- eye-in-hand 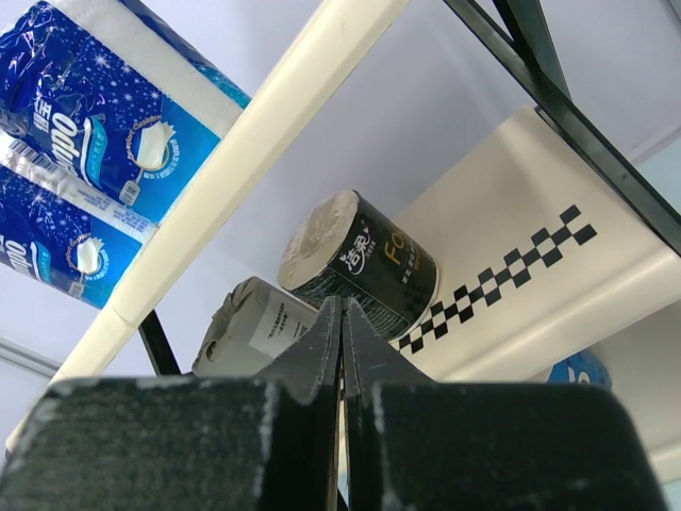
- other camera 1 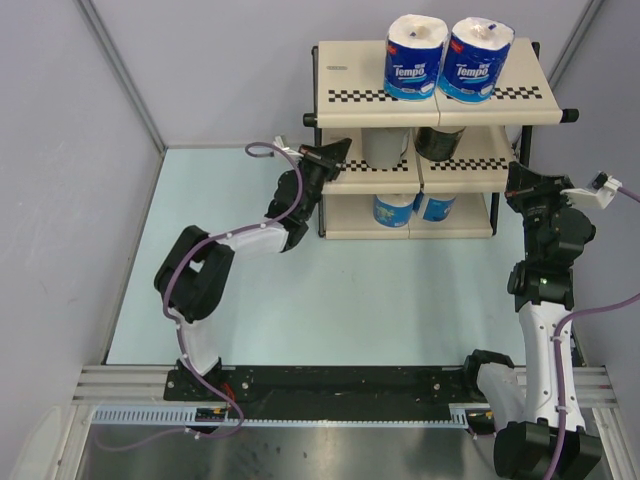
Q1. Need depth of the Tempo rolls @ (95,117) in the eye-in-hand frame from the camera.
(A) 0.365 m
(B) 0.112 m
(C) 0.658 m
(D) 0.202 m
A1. (D) 0.202 m

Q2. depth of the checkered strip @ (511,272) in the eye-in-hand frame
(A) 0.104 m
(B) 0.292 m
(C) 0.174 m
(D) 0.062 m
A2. (B) 0.292 m

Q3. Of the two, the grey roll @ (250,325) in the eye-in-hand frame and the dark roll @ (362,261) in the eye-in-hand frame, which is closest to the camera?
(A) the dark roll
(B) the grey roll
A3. (A) the dark roll

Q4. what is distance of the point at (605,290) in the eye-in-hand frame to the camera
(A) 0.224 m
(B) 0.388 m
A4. (A) 0.224 m

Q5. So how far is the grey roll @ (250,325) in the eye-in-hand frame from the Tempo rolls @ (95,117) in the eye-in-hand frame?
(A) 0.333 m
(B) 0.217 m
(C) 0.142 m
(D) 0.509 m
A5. (B) 0.217 m

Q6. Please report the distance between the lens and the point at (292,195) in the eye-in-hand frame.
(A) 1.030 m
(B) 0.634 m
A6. (B) 0.634 m

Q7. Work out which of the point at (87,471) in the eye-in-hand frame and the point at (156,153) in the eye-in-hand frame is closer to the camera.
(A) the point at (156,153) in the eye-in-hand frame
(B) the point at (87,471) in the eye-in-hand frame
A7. (B) the point at (87,471) in the eye-in-hand frame

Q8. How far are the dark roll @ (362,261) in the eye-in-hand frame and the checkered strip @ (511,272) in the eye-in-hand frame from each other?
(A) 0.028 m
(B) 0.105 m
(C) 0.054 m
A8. (B) 0.105 m

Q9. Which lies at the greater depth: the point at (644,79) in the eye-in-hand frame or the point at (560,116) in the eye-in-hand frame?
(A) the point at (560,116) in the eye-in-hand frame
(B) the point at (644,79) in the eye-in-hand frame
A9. (B) the point at (644,79) in the eye-in-hand frame

